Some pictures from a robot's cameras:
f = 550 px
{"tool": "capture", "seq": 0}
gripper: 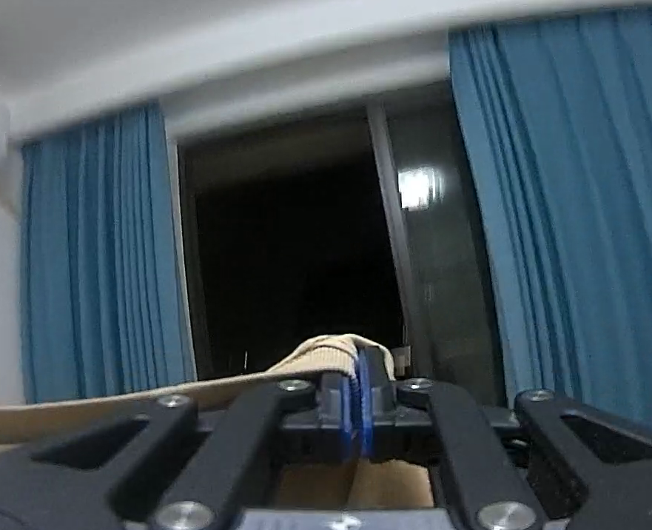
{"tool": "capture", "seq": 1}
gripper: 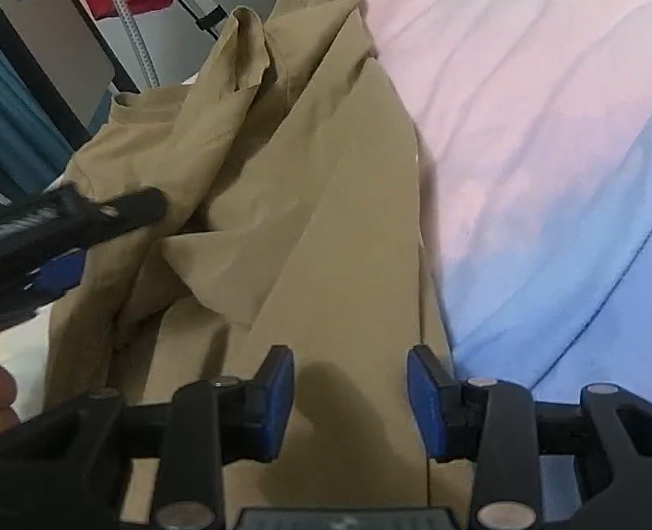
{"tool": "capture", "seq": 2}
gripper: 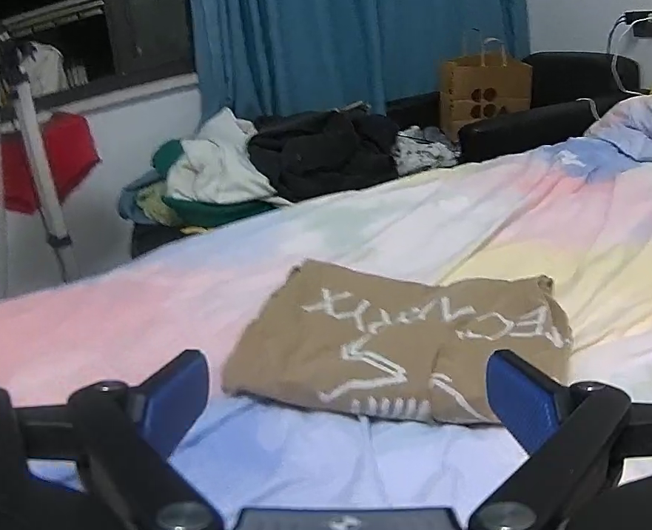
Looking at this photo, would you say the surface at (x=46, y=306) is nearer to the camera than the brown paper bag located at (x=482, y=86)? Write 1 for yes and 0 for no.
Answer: 1
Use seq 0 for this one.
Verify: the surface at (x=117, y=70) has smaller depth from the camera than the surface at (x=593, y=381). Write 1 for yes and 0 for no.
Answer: 0
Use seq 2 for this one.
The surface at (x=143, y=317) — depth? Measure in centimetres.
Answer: 60 centimetres
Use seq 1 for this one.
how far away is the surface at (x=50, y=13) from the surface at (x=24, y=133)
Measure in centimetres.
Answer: 95 centimetres
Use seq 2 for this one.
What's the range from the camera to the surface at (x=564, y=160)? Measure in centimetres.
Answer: 86 centimetres
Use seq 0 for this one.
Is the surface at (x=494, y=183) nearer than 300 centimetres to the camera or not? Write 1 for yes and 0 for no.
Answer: 1
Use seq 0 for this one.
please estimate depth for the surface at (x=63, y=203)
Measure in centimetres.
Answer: 227 centimetres
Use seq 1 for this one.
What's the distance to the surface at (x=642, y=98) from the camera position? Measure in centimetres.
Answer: 19 centimetres
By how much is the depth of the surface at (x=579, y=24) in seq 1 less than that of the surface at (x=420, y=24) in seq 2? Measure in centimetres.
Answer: 164 centimetres
